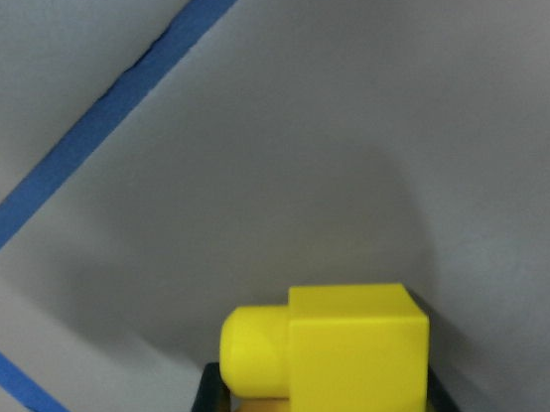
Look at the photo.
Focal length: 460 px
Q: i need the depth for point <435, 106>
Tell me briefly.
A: I'd say 14.9 cm.
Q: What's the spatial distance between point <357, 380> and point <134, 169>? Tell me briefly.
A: The distance is about 9.7 cm.
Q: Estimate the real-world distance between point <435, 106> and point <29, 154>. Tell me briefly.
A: Looks like 13.6 cm.
